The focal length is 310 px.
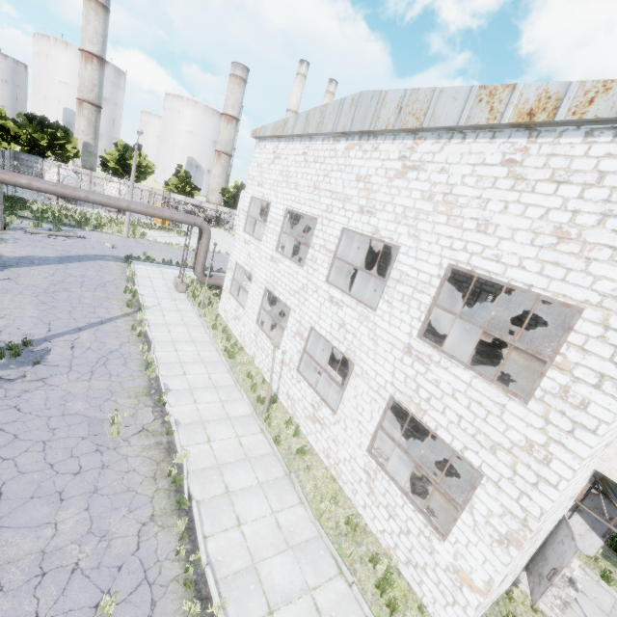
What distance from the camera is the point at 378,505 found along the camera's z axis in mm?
8977

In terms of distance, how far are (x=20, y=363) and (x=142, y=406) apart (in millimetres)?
4730

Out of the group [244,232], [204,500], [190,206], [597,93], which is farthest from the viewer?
[190,206]

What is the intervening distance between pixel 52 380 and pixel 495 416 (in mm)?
13719

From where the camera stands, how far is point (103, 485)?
316 inches

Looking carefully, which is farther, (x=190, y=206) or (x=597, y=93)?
(x=190, y=206)

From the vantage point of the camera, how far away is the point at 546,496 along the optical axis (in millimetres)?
5828

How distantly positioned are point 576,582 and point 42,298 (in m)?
24.3

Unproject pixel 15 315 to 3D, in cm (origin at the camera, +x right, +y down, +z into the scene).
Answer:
(-1309, 32, 1380)

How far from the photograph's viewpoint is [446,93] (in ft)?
25.6

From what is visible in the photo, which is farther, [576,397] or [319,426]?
[319,426]

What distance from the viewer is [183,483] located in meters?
8.74

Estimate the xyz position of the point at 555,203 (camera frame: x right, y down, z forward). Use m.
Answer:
(4.84, -2.05, 6.04)

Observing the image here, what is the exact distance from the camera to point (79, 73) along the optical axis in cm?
7725

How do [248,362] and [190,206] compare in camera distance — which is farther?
[190,206]

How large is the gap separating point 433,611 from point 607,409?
20.9ft

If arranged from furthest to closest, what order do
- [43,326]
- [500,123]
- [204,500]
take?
[43,326], [204,500], [500,123]

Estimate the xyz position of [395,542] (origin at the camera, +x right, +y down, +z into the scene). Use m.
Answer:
(2.38, 6.38, 8.41)

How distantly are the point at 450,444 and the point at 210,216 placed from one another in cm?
6303

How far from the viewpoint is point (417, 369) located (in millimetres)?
8242

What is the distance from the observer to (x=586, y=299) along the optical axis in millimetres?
5559

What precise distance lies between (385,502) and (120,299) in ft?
57.6

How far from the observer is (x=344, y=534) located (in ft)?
28.7
